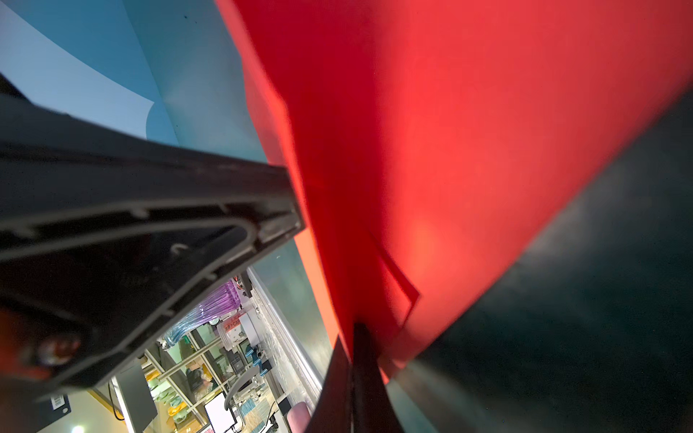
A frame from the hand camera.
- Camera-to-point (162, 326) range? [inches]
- 2.5 inches
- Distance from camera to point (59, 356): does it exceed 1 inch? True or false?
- true
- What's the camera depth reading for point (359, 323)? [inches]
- 3.4 inches
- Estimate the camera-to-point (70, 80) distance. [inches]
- 17.8 inches
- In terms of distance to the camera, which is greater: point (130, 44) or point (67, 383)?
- point (130, 44)
